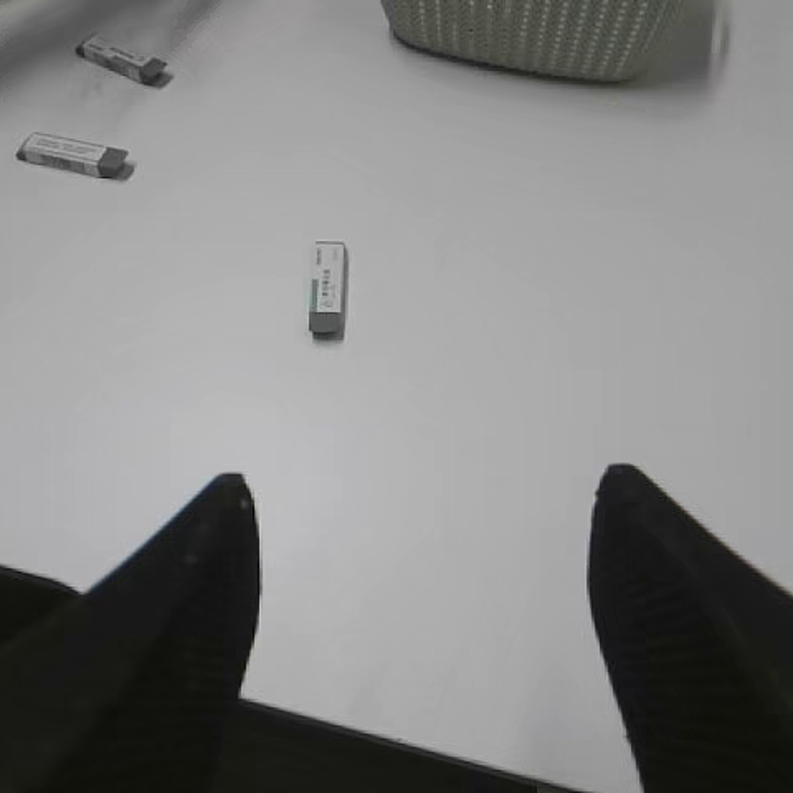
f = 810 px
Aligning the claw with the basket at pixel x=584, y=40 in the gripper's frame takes 4 inches to the right and 2 inches up.
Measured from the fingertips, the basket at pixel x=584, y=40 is 17 inches away.
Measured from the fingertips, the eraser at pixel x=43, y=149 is 16 inches away.
